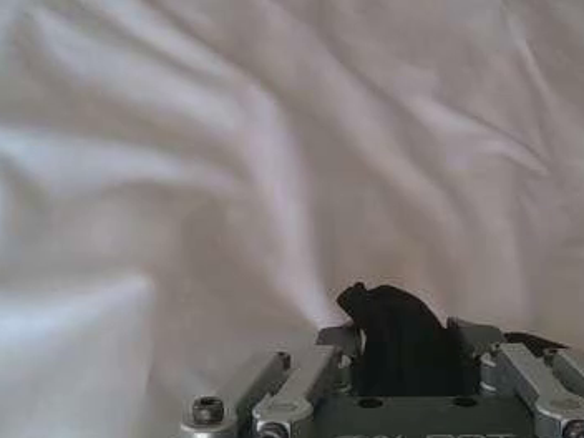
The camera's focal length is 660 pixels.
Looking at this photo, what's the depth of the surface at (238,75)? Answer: Roughly 14.1 in
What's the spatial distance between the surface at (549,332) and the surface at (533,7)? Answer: Roughly 22.0 in
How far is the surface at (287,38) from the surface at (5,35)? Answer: Roughly 6.5 in
